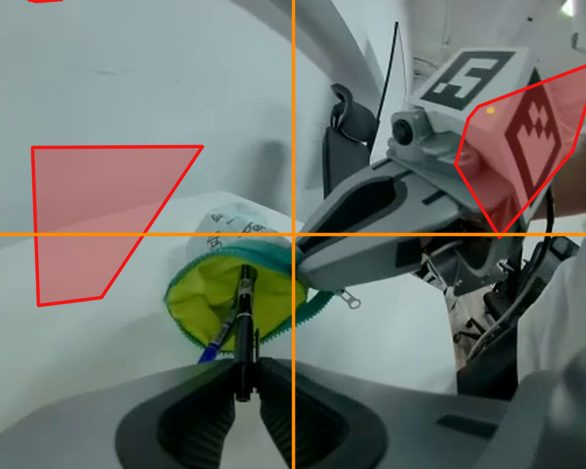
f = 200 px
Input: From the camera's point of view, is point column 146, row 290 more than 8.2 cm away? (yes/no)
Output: Yes
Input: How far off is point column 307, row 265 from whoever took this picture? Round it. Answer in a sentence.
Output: The camera is 13 cm from point column 307, row 265.
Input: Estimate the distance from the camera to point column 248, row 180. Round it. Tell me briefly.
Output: 79 cm.
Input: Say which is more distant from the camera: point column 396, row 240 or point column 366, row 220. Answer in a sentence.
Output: It would be point column 366, row 220.
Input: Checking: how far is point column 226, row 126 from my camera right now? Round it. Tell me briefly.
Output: 60 cm from the camera.
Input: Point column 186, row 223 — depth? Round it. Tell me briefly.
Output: Estimated at 35 cm.
